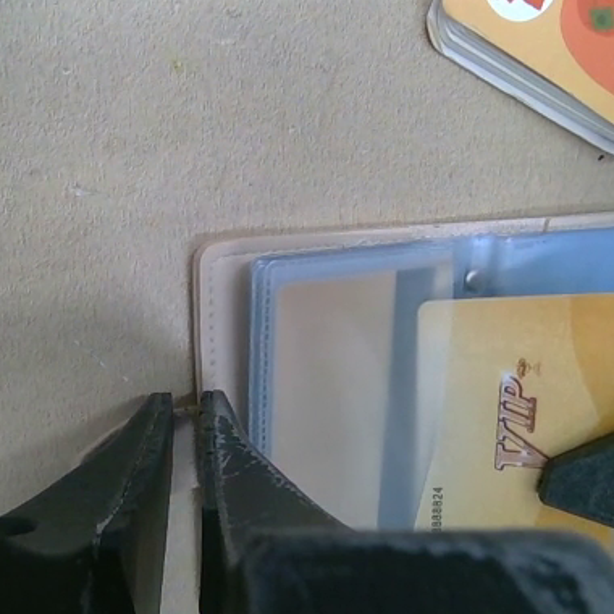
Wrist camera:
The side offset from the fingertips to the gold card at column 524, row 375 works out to 3.5 in to the right.
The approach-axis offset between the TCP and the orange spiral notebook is 2.9 in.
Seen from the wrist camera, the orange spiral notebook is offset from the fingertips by 3.9 in to the right.
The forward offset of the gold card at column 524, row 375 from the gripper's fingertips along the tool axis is 0.6 in.
